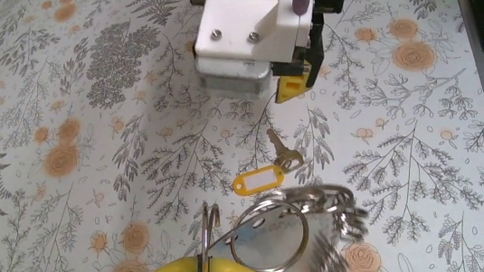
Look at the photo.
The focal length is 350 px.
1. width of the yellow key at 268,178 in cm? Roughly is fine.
2 cm
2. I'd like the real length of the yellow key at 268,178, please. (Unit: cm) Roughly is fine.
5 cm
